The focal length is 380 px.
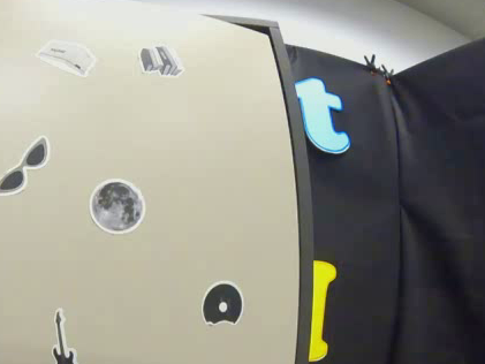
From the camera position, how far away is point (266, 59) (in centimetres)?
45.7

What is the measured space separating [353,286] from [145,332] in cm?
101.4

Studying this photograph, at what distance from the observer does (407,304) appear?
1.19 m

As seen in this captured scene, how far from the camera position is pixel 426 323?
3.675 ft

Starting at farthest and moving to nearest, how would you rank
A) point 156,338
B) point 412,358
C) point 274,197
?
1. point 412,358
2. point 274,197
3. point 156,338

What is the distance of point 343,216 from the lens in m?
1.20

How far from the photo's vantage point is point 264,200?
390 mm

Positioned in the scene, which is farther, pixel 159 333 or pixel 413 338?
pixel 413 338

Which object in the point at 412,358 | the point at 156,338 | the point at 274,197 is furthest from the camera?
the point at 412,358

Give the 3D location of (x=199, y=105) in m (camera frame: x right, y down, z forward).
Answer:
(-0.038, -0.090, 0.377)

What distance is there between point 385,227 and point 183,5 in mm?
1116

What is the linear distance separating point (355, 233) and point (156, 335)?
1022 mm

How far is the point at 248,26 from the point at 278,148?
221mm

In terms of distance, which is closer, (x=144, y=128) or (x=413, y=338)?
(x=144, y=128)

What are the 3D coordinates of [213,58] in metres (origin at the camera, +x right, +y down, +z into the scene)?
(-0.023, -0.162, 0.408)

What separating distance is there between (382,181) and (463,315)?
0.58 metres

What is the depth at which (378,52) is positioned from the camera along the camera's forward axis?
1503 millimetres

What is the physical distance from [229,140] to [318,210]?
0.84m

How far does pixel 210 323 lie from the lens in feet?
1.05

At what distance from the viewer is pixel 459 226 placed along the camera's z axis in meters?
1.10

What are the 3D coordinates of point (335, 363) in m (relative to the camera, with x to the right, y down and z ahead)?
(0.343, 0.644, 1.090)

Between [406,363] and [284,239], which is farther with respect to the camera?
[406,363]

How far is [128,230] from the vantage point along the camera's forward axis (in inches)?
11.80
